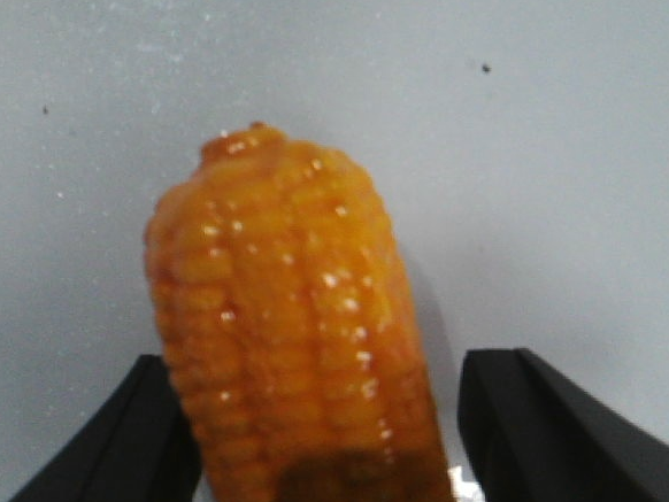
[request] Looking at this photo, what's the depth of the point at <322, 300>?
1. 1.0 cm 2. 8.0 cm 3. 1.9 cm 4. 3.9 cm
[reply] 2. 8.0 cm
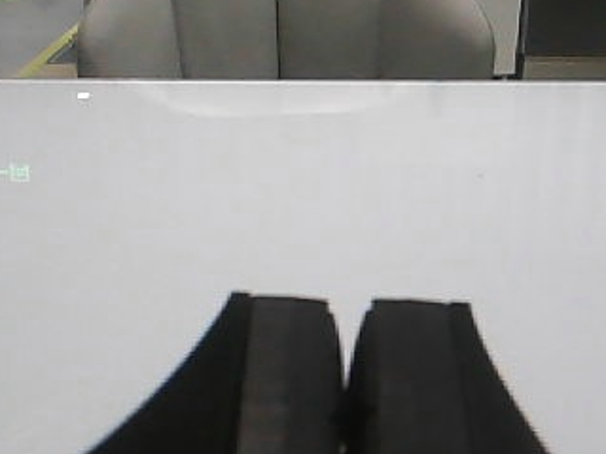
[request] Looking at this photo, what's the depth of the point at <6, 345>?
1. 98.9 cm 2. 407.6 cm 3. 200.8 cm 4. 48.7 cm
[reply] 4. 48.7 cm
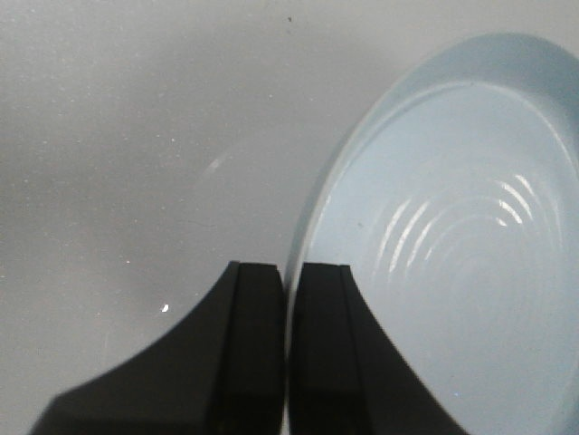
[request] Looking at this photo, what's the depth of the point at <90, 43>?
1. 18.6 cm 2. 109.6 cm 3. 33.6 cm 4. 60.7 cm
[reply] 1. 18.6 cm
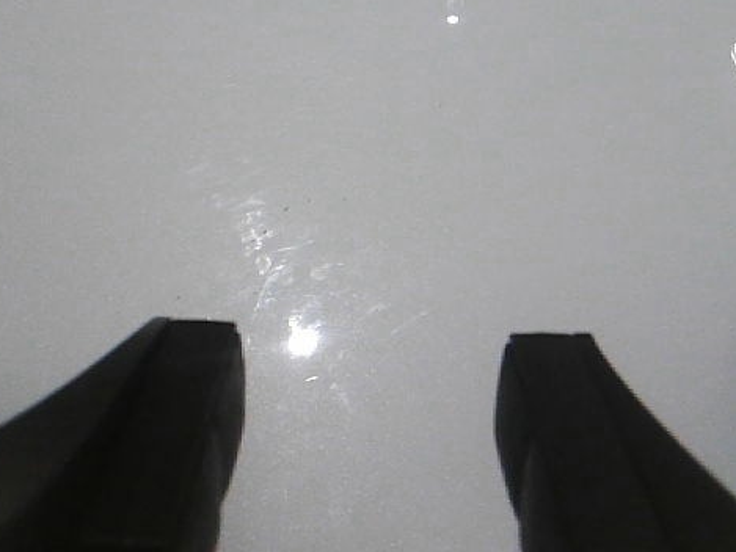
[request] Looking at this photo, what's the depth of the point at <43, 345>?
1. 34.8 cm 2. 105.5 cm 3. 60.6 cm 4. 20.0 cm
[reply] 1. 34.8 cm
